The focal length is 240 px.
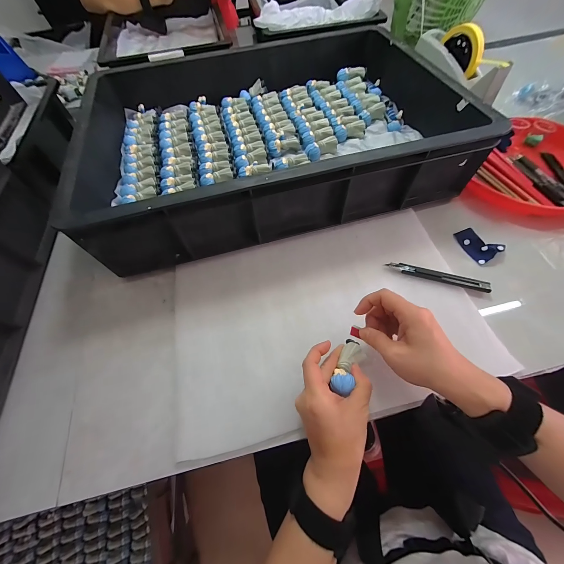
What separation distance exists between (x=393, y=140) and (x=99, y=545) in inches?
48.35

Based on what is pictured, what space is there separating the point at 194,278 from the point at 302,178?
211 mm

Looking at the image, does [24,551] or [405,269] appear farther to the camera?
[24,551]

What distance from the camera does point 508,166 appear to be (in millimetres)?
441

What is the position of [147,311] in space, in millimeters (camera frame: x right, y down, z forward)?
(-196, 42, 354)

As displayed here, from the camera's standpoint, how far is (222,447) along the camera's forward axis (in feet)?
0.886

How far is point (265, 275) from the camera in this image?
36.6cm

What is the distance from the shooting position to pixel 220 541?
758 mm

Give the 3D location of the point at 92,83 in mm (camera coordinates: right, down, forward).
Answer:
(-332, -349, 426)

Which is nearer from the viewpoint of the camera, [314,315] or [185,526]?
[314,315]

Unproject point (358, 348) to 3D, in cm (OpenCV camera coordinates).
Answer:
(8.9, 7.8, 28.4)

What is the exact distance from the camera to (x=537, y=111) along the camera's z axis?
1.649 feet

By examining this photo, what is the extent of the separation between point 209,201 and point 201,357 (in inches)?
7.74

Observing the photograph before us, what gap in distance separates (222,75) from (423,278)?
1.954 ft

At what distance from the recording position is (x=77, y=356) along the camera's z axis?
1.067 ft

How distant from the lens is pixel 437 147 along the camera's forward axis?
1.040 ft

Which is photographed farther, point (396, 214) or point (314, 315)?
point (396, 214)

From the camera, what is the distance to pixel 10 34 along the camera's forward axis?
0.951 meters

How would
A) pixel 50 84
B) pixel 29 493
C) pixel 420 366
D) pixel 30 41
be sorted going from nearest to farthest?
pixel 420 366 → pixel 29 493 → pixel 50 84 → pixel 30 41

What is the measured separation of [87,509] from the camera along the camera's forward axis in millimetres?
691

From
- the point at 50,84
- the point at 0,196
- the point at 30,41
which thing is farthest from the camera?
the point at 30,41

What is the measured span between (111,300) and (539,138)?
0.823m

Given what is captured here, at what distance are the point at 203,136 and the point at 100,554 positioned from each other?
1079mm
